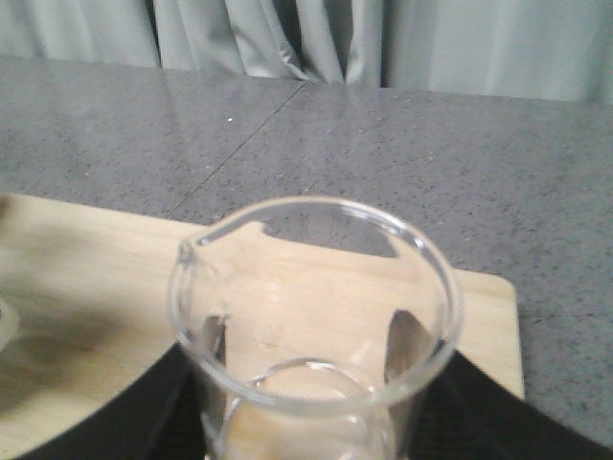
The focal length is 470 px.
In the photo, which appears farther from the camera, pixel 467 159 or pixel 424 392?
pixel 467 159

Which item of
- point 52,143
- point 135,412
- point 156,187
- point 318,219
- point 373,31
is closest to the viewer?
point 135,412

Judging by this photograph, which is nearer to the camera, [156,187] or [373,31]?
[156,187]

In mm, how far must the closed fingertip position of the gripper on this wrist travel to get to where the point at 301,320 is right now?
8

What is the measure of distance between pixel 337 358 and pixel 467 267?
16.1 centimetres

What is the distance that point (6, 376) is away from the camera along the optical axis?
0.609ft

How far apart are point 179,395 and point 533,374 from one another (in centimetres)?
17.5

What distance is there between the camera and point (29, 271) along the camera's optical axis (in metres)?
0.241

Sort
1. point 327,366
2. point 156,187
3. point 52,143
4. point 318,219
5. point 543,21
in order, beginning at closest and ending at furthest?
point 318,219 < point 327,366 < point 156,187 < point 52,143 < point 543,21

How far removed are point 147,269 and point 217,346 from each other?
0.489ft

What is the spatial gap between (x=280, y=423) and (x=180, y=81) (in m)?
0.536

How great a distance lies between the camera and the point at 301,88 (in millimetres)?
530

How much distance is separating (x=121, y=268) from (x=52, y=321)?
0.040 metres

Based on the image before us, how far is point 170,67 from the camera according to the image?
607 mm

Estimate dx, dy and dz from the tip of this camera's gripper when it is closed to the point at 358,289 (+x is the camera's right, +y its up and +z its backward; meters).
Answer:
(0.011, 0.015, 0.007)

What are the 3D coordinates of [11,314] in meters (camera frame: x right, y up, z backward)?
(-0.118, -0.037, -0.186)

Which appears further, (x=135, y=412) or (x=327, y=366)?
(x=327, y=366)

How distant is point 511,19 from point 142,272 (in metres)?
0.417

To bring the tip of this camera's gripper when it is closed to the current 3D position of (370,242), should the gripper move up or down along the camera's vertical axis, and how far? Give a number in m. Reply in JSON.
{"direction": "up", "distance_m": 0.027}

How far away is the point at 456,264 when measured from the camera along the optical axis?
0.267 meters

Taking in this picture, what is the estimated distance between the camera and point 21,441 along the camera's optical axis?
162 millimetres

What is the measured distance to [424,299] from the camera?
106mm

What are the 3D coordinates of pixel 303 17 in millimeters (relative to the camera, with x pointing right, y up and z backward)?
(-8, 219, -511)

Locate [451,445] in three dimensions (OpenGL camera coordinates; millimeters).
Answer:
(23, -36, -77)

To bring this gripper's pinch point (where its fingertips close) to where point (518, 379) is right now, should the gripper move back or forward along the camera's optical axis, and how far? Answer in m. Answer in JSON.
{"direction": "forward", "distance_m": 0.063}

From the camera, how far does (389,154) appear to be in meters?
0.387

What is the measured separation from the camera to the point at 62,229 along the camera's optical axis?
27.2cm
